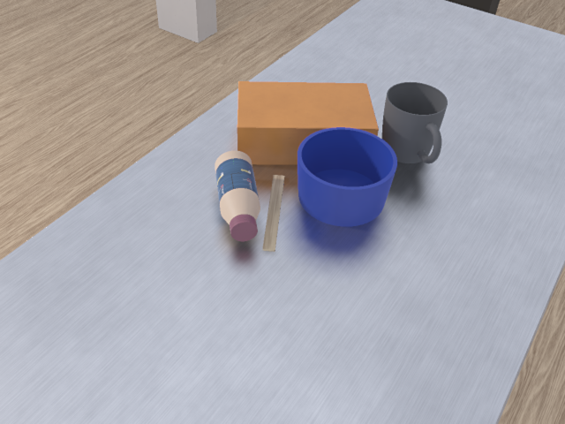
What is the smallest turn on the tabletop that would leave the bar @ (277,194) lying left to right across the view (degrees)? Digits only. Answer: 85
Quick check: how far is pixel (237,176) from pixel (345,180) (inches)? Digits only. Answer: 6
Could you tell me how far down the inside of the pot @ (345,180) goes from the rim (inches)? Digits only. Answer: 2
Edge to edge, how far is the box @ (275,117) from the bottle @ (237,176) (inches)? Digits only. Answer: 1
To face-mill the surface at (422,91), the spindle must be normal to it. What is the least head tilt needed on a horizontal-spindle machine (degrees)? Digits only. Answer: 1
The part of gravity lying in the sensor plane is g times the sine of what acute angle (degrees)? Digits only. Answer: 46
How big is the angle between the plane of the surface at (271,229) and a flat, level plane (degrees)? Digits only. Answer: 0
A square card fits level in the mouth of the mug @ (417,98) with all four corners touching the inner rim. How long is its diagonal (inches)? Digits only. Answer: 3
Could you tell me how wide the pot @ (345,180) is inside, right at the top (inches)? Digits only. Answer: 4
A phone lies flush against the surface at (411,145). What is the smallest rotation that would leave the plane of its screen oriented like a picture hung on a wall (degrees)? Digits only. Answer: 6
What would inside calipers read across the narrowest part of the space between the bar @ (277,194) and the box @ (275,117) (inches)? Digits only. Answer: 1
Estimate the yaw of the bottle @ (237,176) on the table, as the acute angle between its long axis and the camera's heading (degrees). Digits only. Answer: 12
